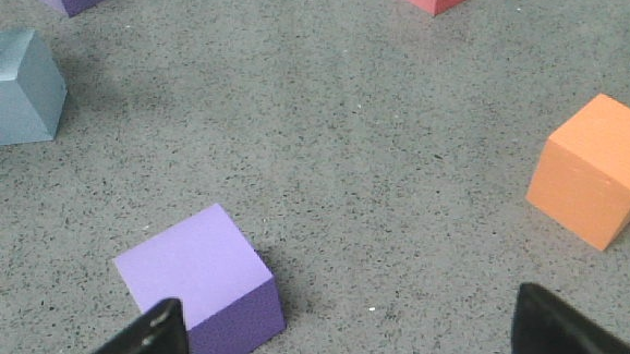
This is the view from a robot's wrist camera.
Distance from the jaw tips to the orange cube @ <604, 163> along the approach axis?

20.1 cm

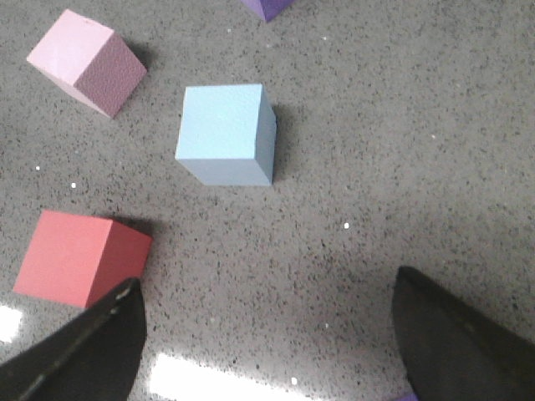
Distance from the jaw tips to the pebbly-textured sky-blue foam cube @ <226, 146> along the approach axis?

18.2 cm

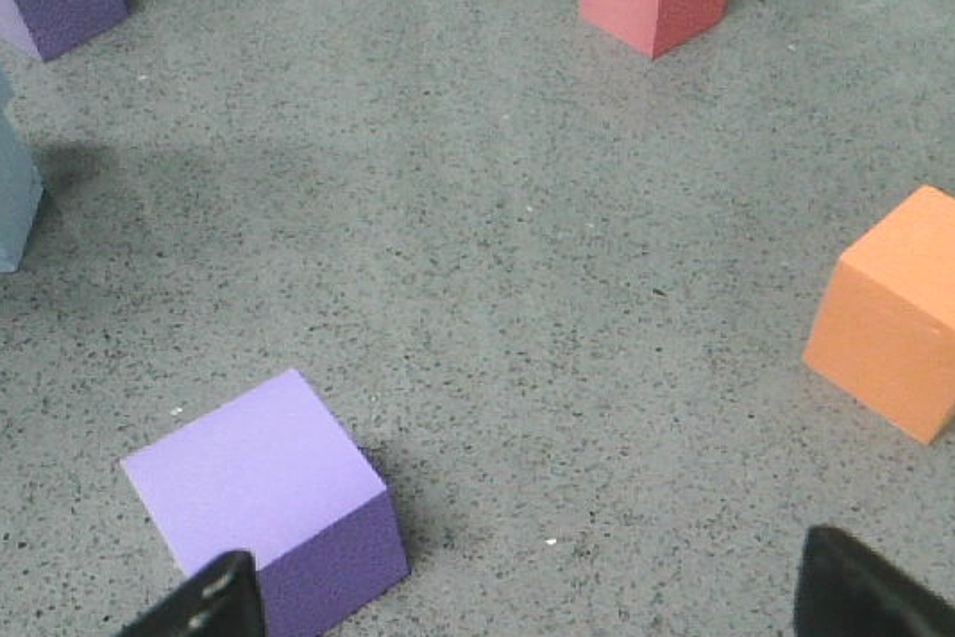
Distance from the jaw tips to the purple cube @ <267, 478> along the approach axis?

14.3 cm

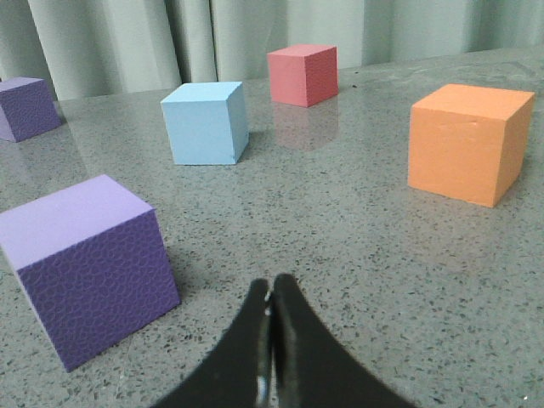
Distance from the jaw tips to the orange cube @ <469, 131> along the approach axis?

16.4 cm

